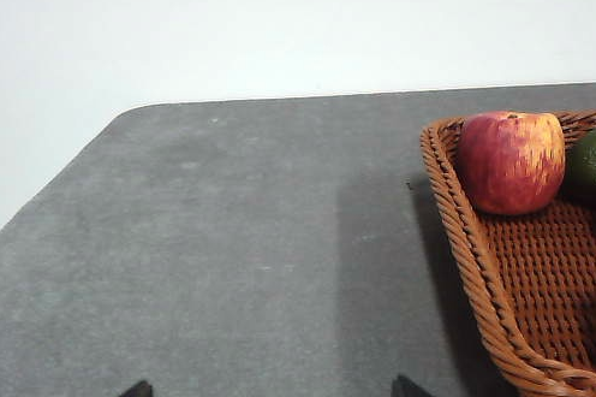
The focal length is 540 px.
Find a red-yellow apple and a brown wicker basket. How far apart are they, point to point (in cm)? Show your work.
Red-yellow apple: pixel (510, 171), depth: about 35.5 cm
Brown wicker basket: pixel (531, 268), depth: about 33.5 cm
Gap in the image plane: about 6.3 cm
Depth gap = 35.5 - 33.5 = 2.0 cm
Distance = sqrt(gap in the image plane^2 + depth gap^2) = sqrt(6.3^2 + 2.0^2) = 6.6 cm
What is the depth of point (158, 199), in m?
0.485
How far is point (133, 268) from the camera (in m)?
0.389
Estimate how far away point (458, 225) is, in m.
0.294
